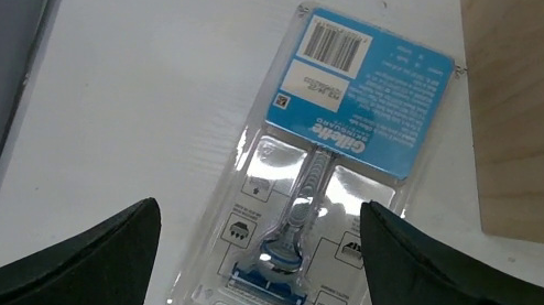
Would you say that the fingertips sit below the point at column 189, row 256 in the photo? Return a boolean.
false
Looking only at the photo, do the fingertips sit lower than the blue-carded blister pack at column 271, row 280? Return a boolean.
false
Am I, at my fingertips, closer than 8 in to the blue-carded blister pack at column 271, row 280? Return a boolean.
true
